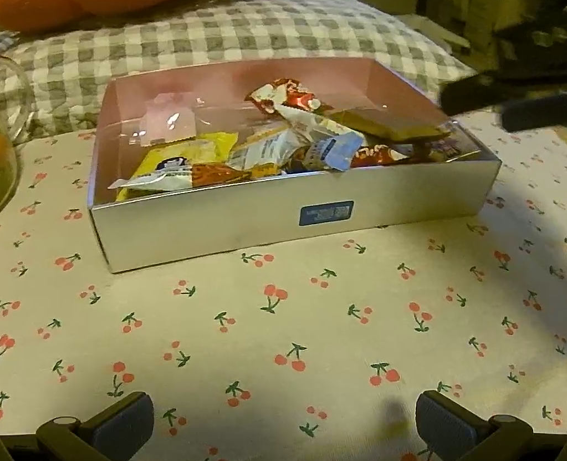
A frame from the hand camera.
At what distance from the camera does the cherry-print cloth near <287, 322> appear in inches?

7.7

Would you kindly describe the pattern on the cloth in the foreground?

The cloth has a print of small red cherries with green stems and leaves on a pale background.

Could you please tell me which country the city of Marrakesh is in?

Marrakesh is in Morocco.

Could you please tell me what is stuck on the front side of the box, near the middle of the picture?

It is a small blue label.

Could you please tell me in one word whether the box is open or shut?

Open

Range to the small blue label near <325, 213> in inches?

9.1

